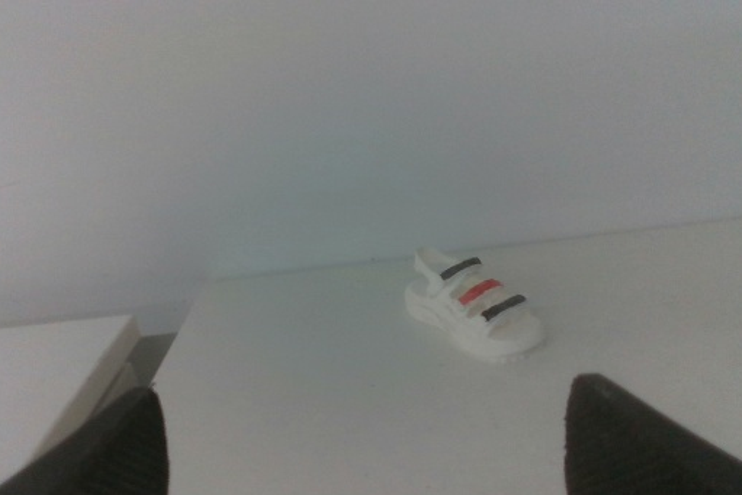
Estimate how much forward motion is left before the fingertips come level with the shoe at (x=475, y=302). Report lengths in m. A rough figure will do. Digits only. 0.33
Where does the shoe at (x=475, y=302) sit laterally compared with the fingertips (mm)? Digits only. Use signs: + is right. 91
